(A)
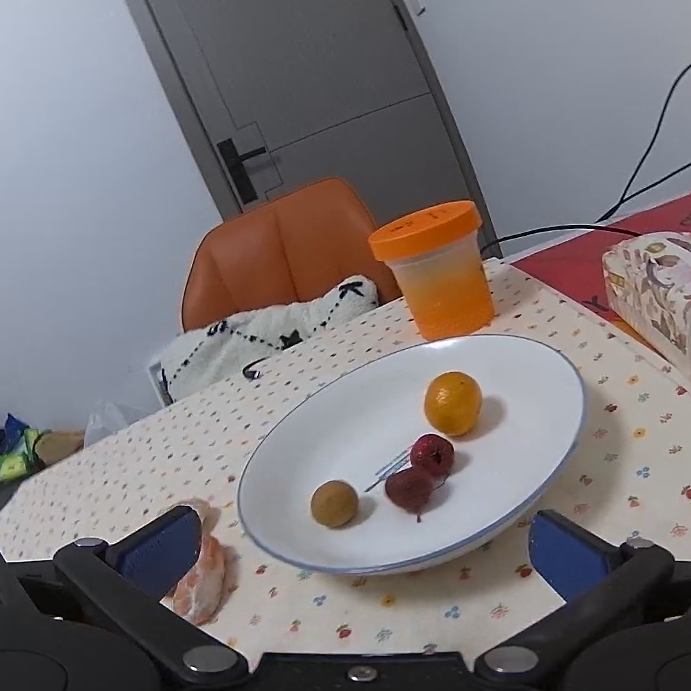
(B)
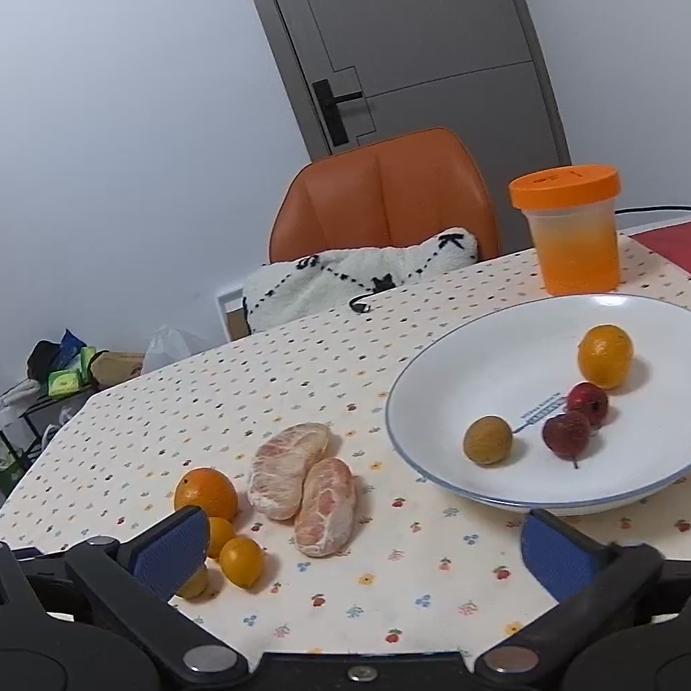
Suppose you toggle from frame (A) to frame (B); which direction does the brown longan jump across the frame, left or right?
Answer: right
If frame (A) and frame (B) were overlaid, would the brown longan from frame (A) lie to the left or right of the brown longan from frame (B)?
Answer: left
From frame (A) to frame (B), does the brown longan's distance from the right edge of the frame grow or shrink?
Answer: shrink
